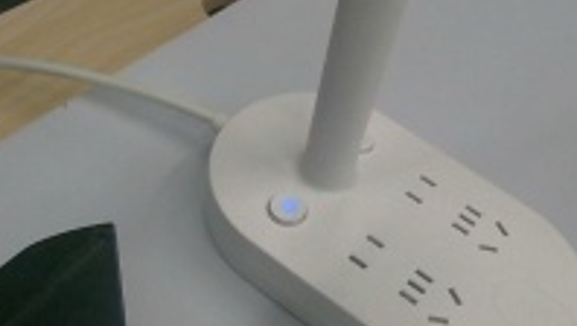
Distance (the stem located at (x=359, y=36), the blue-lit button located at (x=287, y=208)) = 3.1 in
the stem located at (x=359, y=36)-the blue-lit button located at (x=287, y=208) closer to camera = The stem
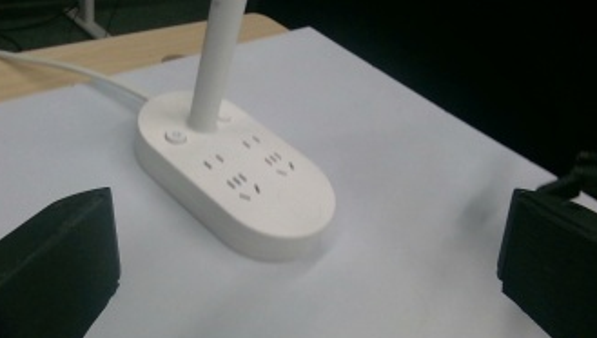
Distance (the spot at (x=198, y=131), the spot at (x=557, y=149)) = 33.5 in
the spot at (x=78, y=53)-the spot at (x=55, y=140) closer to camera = The spot at (x=55, y=140)
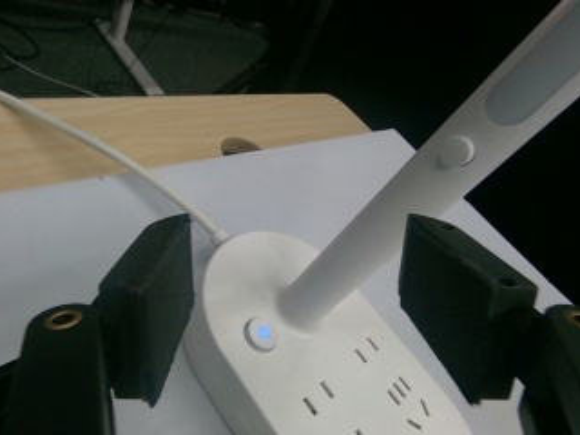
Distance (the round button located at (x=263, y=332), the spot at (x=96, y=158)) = 6.9 in
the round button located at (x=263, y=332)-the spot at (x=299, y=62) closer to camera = The round button located at (x=263, y=332)
